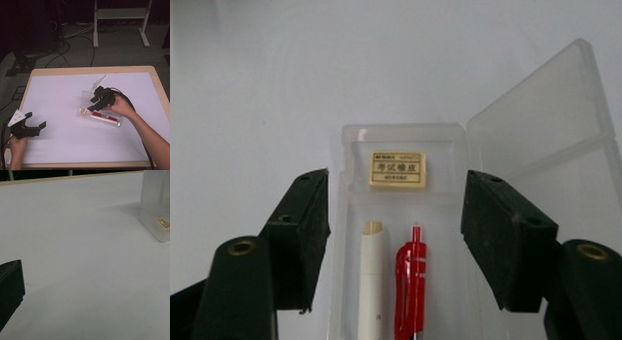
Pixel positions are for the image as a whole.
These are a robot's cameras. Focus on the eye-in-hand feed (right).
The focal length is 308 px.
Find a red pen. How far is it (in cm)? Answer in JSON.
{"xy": [410, 287], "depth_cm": 15.6}
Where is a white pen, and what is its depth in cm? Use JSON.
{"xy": [371, 282], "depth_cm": 16.0}
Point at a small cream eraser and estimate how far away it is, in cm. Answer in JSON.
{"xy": [396, 171], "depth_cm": 17.6}
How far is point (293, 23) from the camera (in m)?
0.24
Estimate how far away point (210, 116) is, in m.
0.22
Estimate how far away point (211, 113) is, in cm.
22.0
